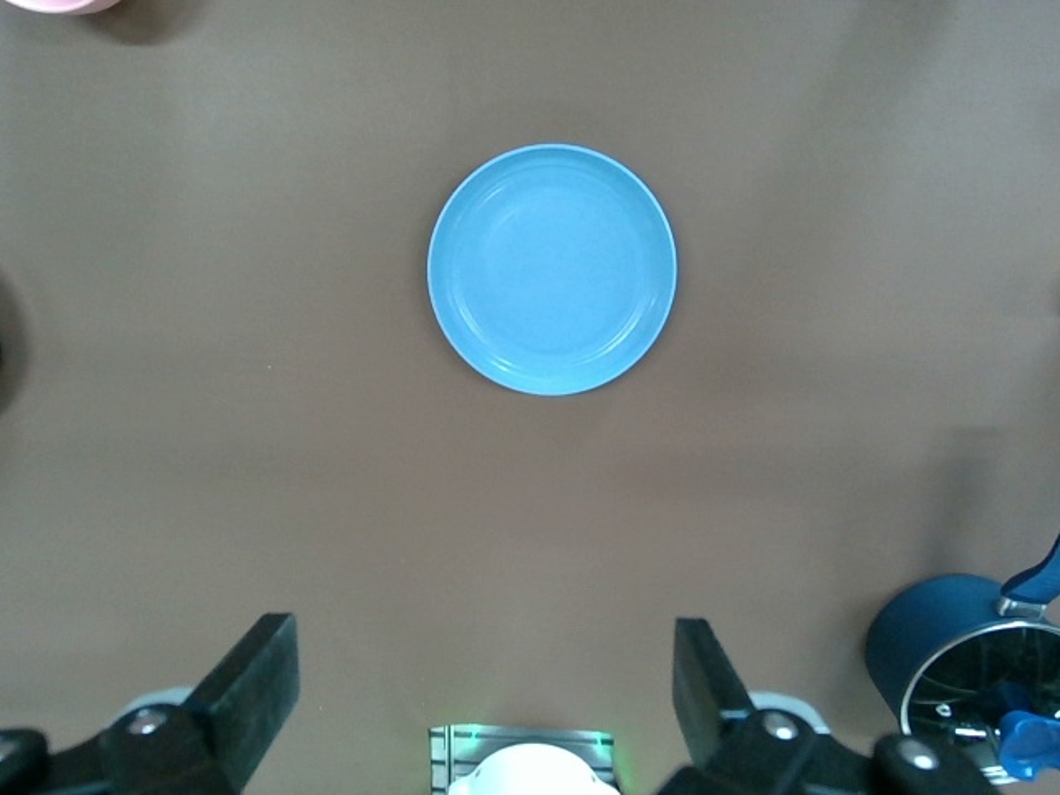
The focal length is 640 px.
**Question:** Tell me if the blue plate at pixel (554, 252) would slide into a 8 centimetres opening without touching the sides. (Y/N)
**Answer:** N

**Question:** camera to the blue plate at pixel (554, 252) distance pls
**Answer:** 52.7 centimetres

